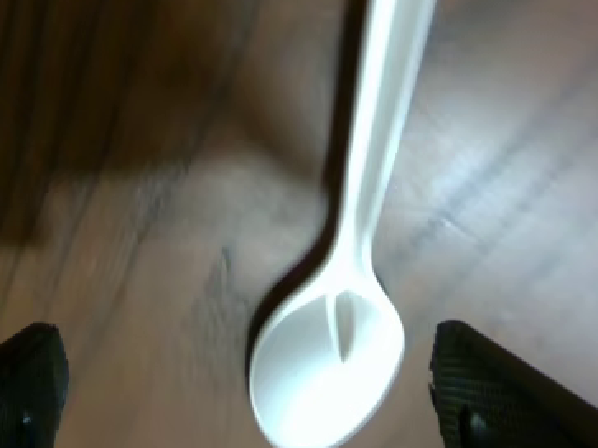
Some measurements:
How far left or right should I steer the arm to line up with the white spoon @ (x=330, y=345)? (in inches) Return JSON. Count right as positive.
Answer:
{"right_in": 1}
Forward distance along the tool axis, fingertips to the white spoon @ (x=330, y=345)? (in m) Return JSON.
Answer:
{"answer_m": 0.03}
